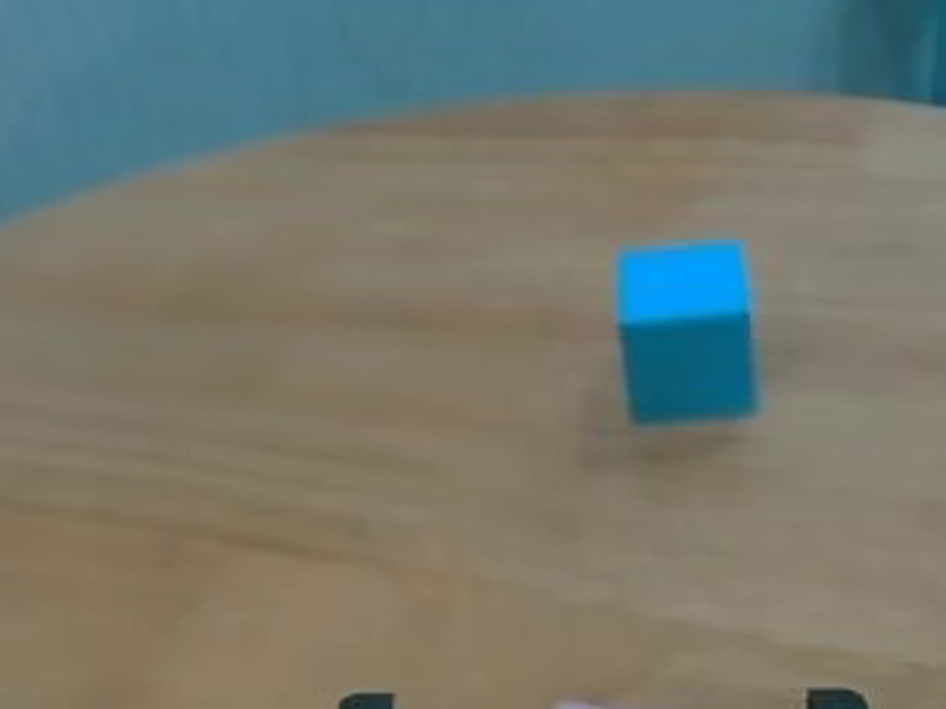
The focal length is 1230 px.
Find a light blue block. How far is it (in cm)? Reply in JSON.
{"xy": [679, 293], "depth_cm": 28.0}
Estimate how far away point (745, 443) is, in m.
0.282
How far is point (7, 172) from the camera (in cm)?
46.5
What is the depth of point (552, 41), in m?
0.726
